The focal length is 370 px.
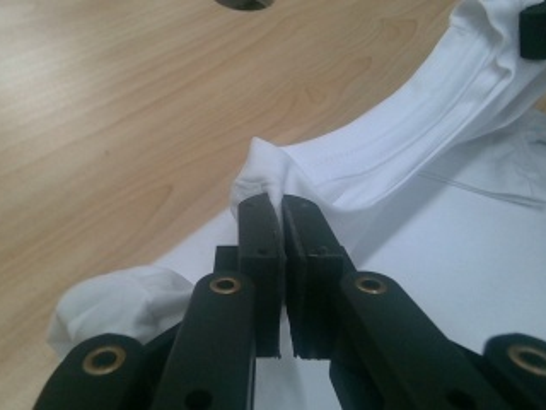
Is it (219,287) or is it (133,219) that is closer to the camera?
(219,287)

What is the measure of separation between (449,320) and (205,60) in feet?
0.617

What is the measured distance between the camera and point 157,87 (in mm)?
204

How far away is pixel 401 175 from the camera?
133 millimetres

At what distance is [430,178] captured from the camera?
20.1 cm

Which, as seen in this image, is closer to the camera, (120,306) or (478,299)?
(120,306)

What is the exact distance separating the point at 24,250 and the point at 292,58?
0.604ft

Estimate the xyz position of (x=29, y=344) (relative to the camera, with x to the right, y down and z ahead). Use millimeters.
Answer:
(-88, 50, 126)

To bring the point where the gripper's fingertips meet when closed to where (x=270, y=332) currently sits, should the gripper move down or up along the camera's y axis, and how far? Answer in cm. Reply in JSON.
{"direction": "down", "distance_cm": 1.9}

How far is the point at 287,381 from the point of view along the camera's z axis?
0.437 feet

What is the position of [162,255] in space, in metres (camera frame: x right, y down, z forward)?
(-0.046, 0.021, 0.153)

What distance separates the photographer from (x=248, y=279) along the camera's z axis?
0.241ft

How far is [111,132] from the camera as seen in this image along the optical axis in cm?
18.2

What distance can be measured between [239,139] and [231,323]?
5.61 inches

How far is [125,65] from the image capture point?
20.9 cm

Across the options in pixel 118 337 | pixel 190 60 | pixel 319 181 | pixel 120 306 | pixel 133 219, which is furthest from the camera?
pixel 190 60

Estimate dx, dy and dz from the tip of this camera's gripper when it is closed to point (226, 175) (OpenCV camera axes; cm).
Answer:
(-2.3, -2.2, 6.6)

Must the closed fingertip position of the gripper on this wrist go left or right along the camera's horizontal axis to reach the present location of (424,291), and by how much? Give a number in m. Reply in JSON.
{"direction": "right", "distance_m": 0.065}

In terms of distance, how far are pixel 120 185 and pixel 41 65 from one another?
9.7cm

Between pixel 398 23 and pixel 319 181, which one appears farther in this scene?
pixel 398 23

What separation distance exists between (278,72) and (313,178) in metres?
0.132

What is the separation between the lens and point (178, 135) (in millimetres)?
188

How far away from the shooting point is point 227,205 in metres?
0.171

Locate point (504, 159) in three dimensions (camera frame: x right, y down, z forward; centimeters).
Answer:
(12.9, -2.5, 21.8)

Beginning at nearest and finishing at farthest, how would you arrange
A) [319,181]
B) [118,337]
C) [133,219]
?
[118,337] → [319,181] → [133,219]

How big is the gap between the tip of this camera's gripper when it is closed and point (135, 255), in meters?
0.069

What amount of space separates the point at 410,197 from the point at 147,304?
0.472 feet
